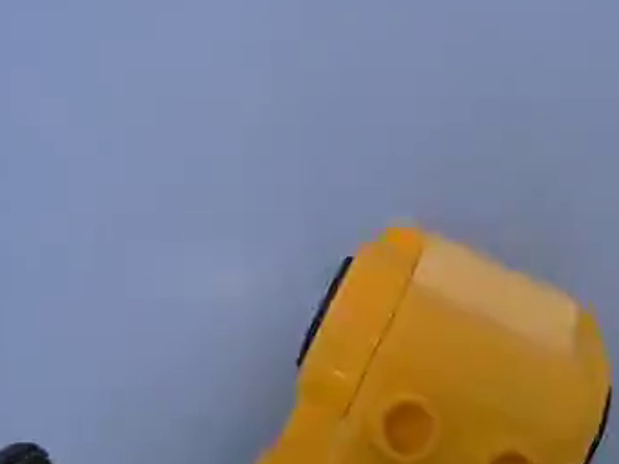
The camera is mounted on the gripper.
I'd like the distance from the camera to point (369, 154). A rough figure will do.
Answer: 180 millimeters
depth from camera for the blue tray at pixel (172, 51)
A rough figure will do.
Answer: 189 millimeters
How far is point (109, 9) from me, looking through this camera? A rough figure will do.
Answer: 192 millimeters
